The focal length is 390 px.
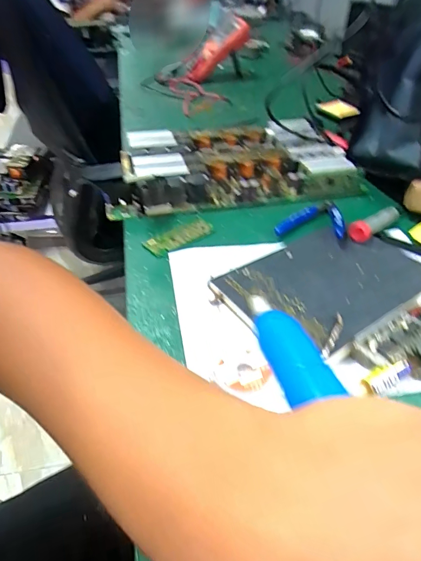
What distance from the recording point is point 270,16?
6.263ft

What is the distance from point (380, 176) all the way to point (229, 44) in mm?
593

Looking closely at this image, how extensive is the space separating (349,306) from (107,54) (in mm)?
1208

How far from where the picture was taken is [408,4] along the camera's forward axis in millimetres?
470

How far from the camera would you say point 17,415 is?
43.51 inches

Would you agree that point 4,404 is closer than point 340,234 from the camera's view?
No

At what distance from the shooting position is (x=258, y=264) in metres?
0.426

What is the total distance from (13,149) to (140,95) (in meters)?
1.096

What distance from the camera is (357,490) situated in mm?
105

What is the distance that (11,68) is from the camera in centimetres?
105.1

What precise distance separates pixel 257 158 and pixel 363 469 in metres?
0.507

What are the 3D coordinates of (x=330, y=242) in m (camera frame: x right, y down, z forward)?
(0.140, -0.044, 0.453)

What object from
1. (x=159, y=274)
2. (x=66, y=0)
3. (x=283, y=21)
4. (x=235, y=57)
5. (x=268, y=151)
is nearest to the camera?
(x=159, y=274)

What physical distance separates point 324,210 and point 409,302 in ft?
0.619

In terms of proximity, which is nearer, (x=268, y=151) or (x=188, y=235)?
(x=188, y=235)

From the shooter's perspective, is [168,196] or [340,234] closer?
[340,234]

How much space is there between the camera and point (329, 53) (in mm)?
1227

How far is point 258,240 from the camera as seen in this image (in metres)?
0.467

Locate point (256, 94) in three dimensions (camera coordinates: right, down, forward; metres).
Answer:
(0.113, -0.454, 0.948)

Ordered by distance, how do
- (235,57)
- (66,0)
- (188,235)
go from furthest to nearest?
(66,0), (235,57), (188,235)

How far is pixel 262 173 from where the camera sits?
57.2cm

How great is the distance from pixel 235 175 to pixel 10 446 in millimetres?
1003

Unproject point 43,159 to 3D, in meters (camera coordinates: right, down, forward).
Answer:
(-0.718, -0.520, 1.673)
